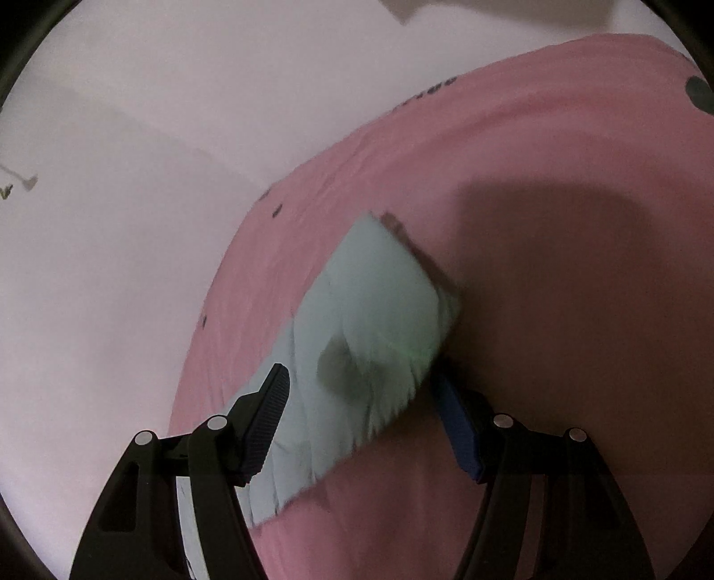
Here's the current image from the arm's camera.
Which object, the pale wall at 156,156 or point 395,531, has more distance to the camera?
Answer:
the pale wall at 156,156
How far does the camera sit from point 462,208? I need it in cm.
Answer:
approximately 14.5 cm
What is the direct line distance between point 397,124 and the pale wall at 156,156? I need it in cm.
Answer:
approximately 77.3 cm
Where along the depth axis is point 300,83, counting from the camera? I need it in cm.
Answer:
approximately 36.2 cm
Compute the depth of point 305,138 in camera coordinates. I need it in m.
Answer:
approximately 0.509 m
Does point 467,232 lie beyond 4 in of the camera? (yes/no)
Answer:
yes
